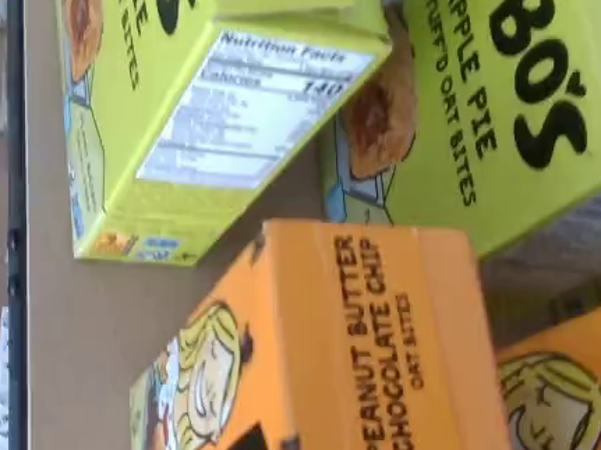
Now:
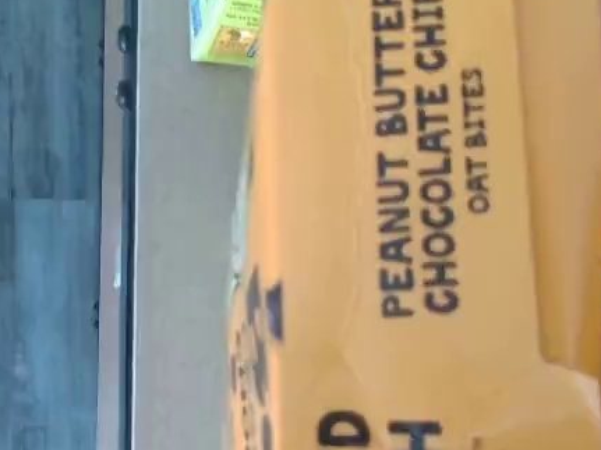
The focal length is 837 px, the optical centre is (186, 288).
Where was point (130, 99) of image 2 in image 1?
[20, 290]
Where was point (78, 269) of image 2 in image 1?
out of view
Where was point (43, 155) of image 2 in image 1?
out of view
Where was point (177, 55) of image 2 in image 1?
[62, 252]
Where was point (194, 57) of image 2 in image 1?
[77, 255]
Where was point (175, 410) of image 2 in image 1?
out of view
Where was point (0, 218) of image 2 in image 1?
out of view
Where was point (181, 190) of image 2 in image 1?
[69, 365]
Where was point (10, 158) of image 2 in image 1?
out of view
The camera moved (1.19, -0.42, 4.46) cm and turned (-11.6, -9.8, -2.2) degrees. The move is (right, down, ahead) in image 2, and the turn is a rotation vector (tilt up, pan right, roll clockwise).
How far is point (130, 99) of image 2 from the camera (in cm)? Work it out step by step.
Same point in image 1: (20, 290)
Lens distortion: small
Corrected for the turn = (20, 290) rotated by (11.6, 9.8, 2.2) degrees = (167, 116)
Disparity in x = 167 − 130 = 37 px
Pixels from centre = 167 − 186 = -19 px
Depth = (focal length × move right − pixels from centre × move ahead) / disparity = (837 × 1.19 − (-19) × 4.46) / 37 = (996.03 − (-84.74)) / 37 = 1080.77 / 37 = 29.2 cm
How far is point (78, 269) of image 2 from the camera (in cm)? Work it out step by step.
Same point in image 1: out of view, so can't triangulate
Depth by eye ≈ 96.6 cm
